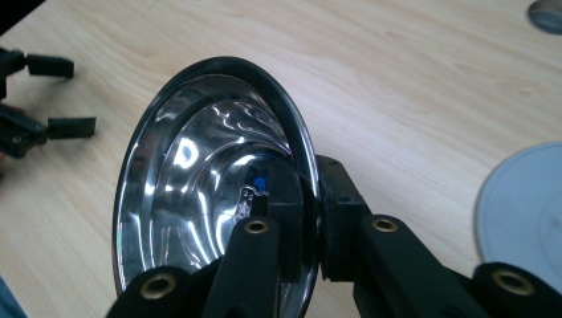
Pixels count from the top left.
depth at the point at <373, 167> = 25 centimetres
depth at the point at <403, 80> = 27 centimetres
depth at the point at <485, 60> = 27 centimetres
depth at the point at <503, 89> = 26 centimetres
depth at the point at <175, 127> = 18 centimetres
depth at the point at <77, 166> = 29 centimetres
